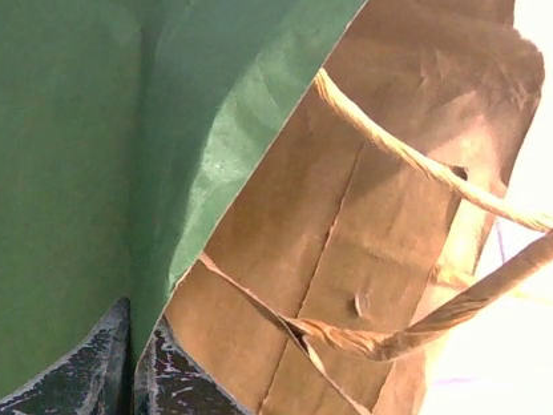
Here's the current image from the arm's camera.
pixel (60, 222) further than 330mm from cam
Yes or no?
no
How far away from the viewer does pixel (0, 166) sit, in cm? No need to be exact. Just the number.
17
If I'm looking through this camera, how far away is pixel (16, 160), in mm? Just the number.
167
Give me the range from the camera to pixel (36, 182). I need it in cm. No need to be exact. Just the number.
16
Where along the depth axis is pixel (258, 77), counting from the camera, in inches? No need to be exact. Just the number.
5
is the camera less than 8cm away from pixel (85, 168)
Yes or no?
no
